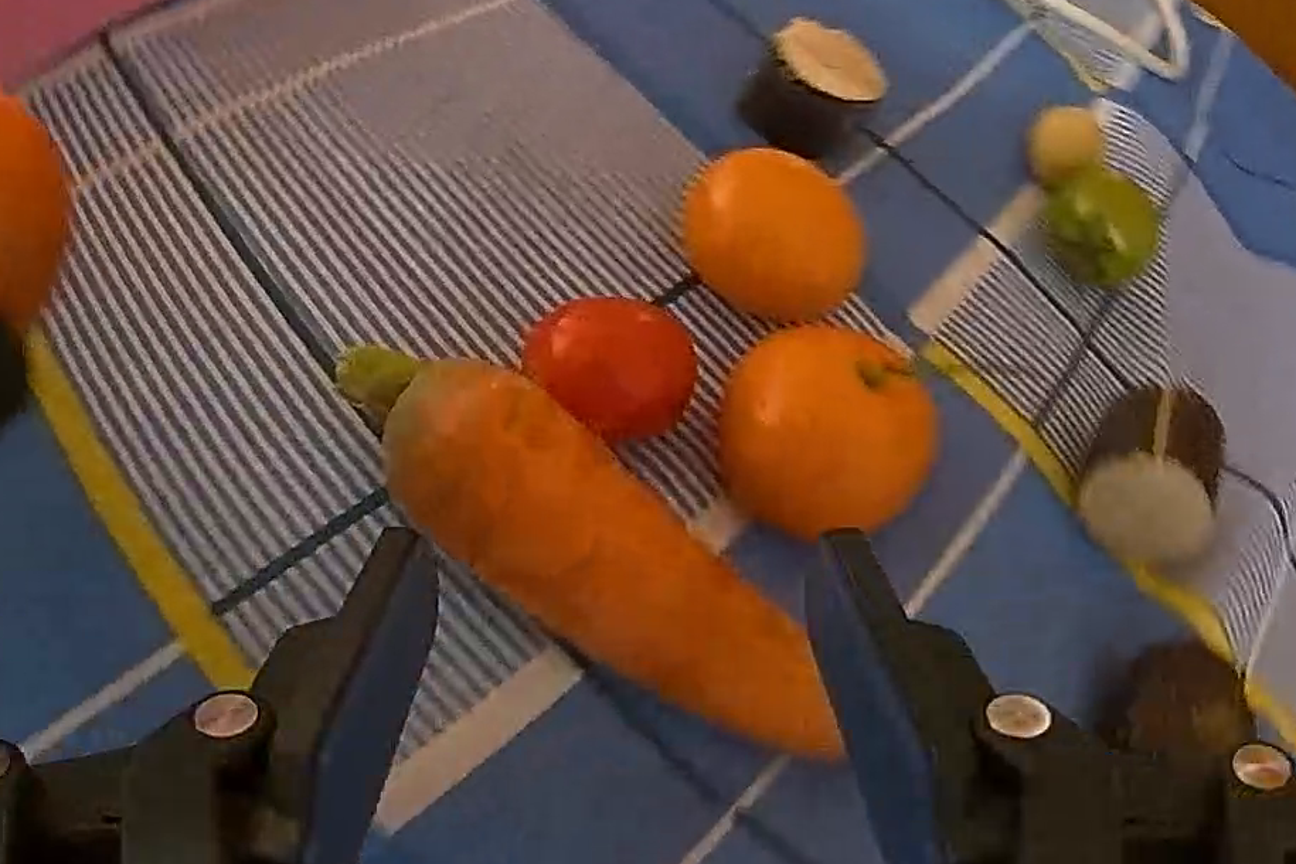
Would the green fruit at column 1098, row 216 need a longer hook than the carrot to pull it in to the camera?
yes
Told to pick the object farther left in the photo, which should the robot choose: the green fruit at column 1098, row 216 or the carrot?
the carrot
Reading the picture downward from its upper edge, which comes last, the carrot or the green fruit at column 1098, row 216?
the carrot
Moving the carrot only sideways to close the gap with the green fruit at column 1098, row 216, does it go right or left?
right
Moving straight at a fixed speed, which of the green fruit at column 1098, row 216 or the carrot would take the camera fewer seconds to touch?
the carrot
